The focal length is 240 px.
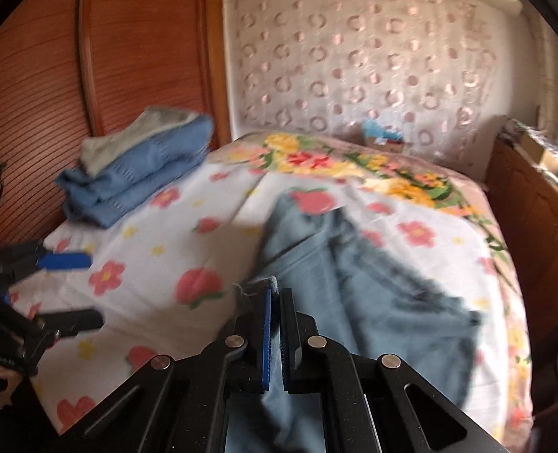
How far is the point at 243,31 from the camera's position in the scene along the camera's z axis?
159.3 cm

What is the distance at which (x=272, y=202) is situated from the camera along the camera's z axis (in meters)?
0.27

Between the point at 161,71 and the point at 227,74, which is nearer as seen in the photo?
the point at 161,71

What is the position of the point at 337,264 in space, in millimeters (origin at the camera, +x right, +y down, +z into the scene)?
(47, 30, 189)

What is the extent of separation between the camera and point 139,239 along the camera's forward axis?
0.22 m

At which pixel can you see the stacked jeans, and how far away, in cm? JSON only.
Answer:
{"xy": [141, 164], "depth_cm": 32.0}

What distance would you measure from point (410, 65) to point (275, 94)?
1.16 m

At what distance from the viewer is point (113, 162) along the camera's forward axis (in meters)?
0.29

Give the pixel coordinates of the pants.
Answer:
[353,280]

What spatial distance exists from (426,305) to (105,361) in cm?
23.6

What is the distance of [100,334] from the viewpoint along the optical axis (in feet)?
0.42

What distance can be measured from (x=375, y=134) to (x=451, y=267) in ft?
5.70

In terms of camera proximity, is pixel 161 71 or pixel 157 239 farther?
pixel 161 71

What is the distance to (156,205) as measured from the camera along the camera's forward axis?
272 millimetres

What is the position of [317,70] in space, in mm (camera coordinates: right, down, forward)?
(311, -1257, 1634)

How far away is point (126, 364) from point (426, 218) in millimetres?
315

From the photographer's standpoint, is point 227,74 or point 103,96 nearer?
point 103,96

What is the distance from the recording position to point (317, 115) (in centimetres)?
186.3

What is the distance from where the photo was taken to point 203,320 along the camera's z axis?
0.15m
